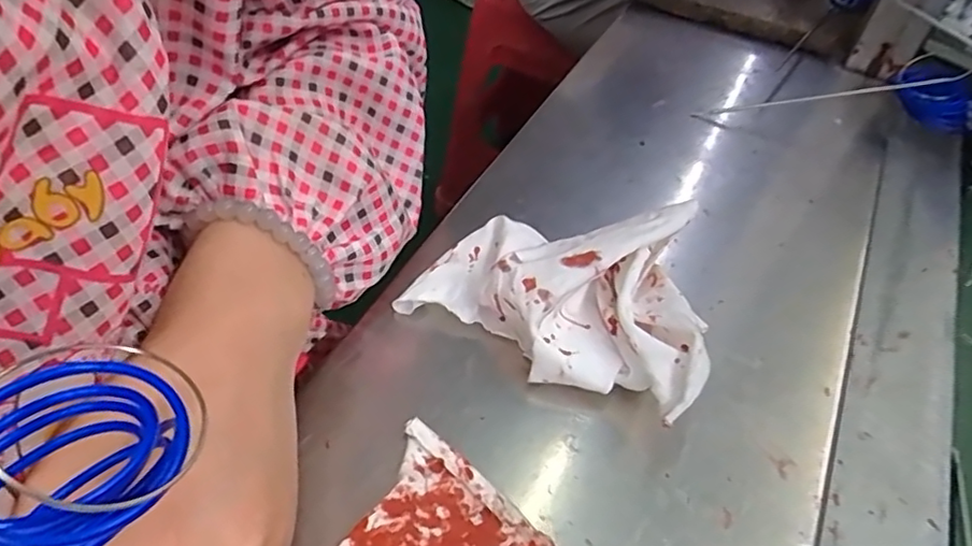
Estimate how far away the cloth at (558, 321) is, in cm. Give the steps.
Edge pixels: (395, 311), (695, 313)
True size ~ 14.4 cm
Apparent size = sqrt((695 - 395)**2 + (313 - 311)**2) = 300 px
Focal length ~ 620 px
Distance from the camera = focal length * true size / apparent size = 620 * 14.4 / 300 = 29.8 cm
